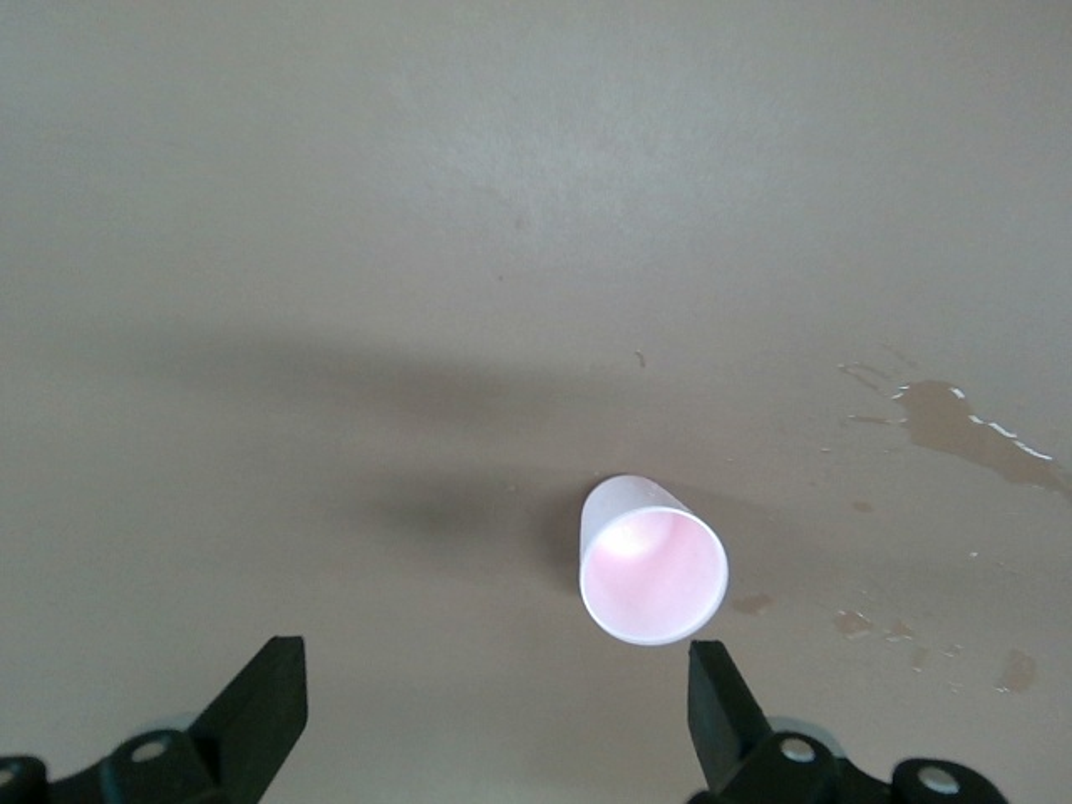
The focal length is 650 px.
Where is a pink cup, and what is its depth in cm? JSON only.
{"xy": [654, 561], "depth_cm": 39.6}
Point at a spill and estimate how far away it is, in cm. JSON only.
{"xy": [1022, 669], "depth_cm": 45.9}
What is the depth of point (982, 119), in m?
0.37
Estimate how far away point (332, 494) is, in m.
0.39
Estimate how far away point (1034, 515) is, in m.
0.43
